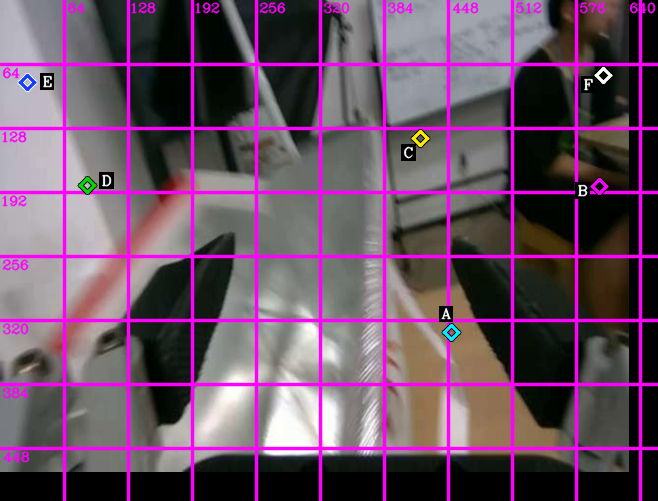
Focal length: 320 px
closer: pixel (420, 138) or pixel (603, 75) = pixel (603, 75)
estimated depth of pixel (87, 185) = 73.8 cm
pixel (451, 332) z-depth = 61.0 cm
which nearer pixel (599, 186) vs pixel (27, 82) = pixel (27, 82)
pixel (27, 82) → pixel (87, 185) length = 19.4 cm
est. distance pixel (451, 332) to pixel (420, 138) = 232.5 cm
